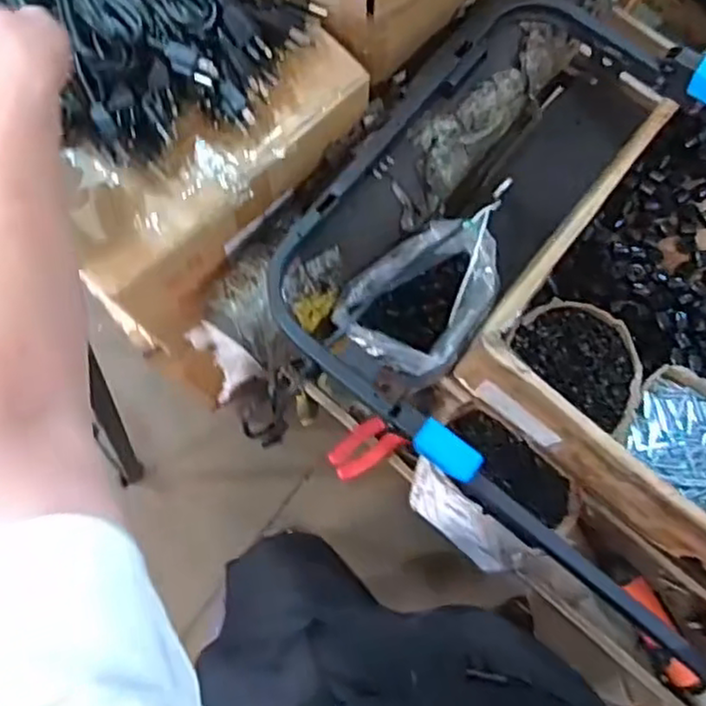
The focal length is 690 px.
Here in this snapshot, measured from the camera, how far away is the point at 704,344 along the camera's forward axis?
0.863 meters

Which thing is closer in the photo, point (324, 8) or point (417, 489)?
point (324, 8)

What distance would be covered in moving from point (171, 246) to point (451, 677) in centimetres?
41.9

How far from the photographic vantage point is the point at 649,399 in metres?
0.806

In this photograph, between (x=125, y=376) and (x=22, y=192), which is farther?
(x=125, y=376)

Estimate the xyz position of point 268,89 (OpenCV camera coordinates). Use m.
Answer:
(-0.084, -0.260, 0.653)

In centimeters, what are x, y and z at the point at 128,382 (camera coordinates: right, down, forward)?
(-49.4, 5.8, 152.5)

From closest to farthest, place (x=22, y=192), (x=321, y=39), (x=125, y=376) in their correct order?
(x=22, y=192) < (x=321, y=39) < (x=125, y=376)

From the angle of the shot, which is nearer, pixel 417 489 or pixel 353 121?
pixel 353 121

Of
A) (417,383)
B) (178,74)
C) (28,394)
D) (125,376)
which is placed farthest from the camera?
(125,376)

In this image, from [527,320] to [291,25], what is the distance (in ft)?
1.394

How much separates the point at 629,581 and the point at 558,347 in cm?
28.5

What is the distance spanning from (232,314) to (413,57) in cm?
37.2

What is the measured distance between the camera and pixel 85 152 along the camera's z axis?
664 millimetres

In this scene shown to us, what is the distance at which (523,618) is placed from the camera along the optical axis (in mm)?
1432

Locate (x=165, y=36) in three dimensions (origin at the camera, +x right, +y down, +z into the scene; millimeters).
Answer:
(-180, -304, 629)

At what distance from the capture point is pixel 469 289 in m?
0.764

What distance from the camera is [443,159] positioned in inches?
29.20

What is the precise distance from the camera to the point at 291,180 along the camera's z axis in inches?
27.96

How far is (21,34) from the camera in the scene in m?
0.470

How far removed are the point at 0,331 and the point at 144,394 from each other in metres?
1.219

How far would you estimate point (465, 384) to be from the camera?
856mm

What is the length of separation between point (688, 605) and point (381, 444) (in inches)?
16.05
